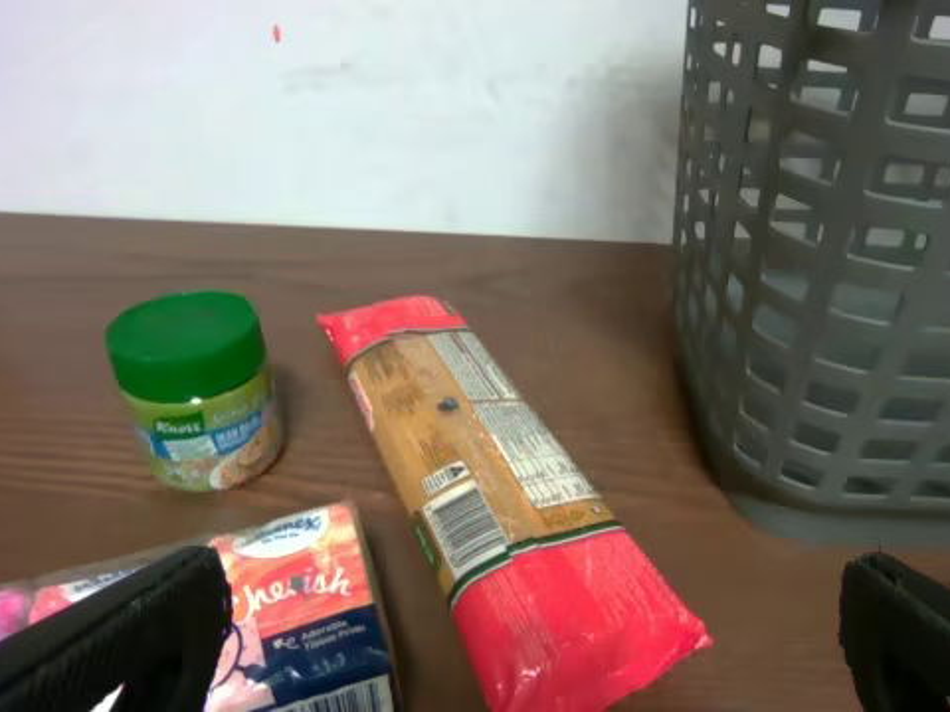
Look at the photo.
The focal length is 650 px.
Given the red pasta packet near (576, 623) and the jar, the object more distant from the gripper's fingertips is the jar.
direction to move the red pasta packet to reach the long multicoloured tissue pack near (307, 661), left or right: left
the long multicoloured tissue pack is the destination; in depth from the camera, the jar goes closer
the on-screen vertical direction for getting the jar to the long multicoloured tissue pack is down
